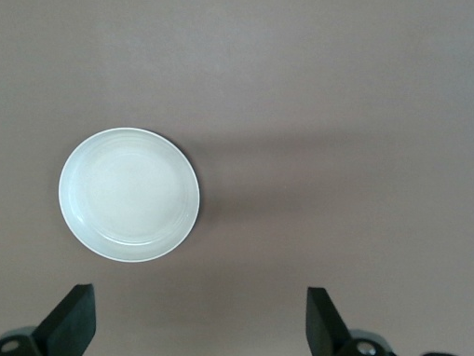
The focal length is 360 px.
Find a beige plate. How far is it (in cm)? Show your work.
Position in the image: (129, 195)
Opposite edges: (79, 145), (178, 244)
Size in pixels = sqrt((178 - 79)^2 + (244 - 145)^2) = 140 px
Actual size: about 19.8 cm
Depth = focal length * actual size / size in pixels = 360 * 19.8 / 140 = 50.9 cm
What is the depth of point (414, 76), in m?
0.51
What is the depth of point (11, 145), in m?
0.52
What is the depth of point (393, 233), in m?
0.55
